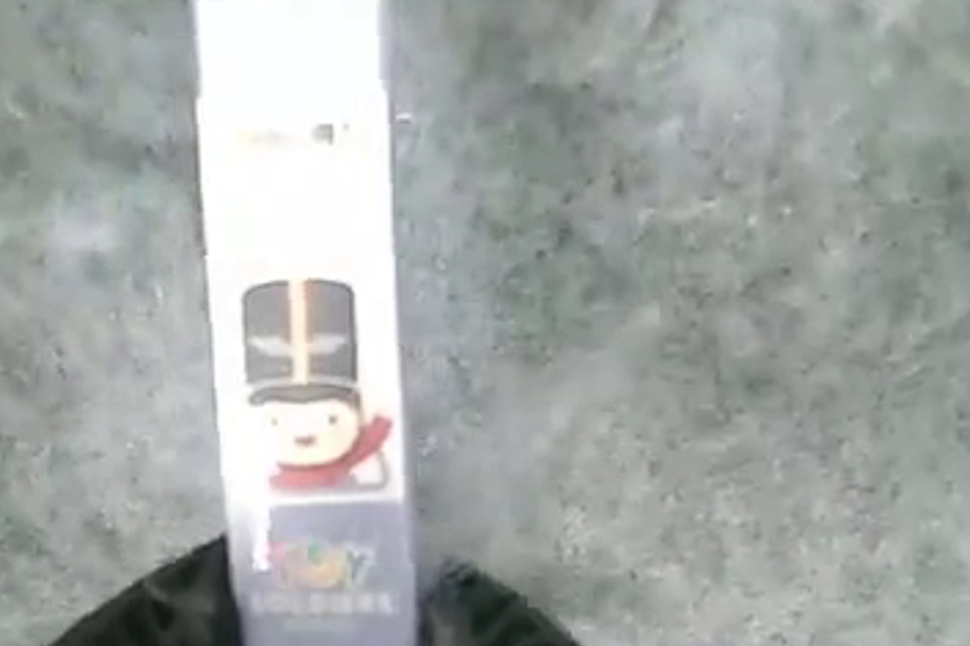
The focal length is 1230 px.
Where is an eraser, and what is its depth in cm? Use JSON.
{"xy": [292, 97], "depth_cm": 11.4}
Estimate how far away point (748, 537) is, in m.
0.179
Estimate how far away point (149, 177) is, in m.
0.159
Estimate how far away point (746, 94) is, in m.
0.154
